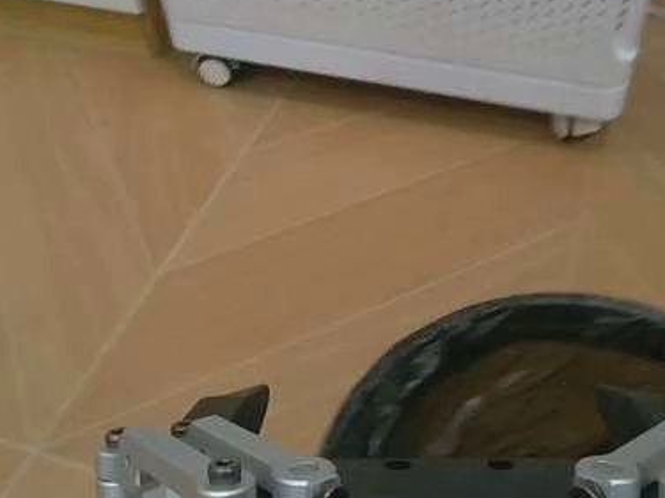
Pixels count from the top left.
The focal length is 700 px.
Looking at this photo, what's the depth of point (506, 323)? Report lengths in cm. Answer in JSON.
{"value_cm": 34.6}
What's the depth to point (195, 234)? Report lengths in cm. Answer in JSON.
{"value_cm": 76.5}
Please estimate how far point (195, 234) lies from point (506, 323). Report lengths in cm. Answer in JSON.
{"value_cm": 48.2}
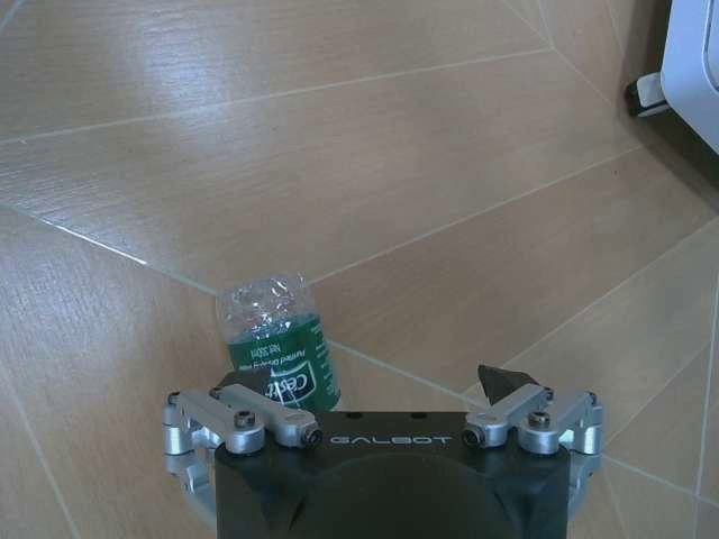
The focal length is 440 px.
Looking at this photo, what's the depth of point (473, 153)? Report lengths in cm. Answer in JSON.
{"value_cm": 41.8}
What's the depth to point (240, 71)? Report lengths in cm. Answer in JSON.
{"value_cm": 32.0}
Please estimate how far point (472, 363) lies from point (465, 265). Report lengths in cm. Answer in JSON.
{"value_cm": 8.7}
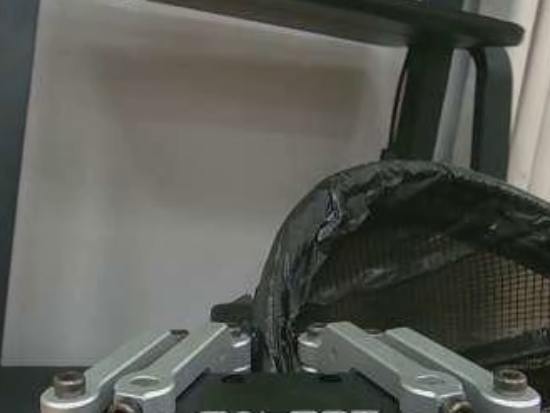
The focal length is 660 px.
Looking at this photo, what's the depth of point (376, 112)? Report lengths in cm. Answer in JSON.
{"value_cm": 96.7}
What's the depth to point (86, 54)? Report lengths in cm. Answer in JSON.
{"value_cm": 80.5}
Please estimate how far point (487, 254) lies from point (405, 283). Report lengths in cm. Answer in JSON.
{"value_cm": 4.0}
